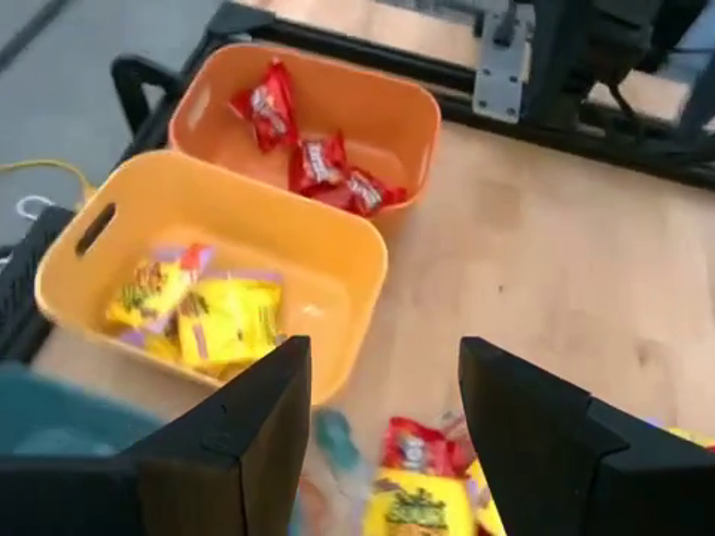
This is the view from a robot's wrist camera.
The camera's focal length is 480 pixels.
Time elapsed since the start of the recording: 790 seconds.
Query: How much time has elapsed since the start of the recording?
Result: 790 seconds
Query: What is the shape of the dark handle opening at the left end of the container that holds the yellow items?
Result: An elongated, rounded slot
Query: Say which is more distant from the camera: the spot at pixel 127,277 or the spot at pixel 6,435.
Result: The spot at pixel 127,277
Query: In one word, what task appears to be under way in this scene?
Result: Sorting
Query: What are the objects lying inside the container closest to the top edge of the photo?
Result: They are small red wrapped packets.
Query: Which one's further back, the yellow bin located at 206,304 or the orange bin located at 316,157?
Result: The orange bin
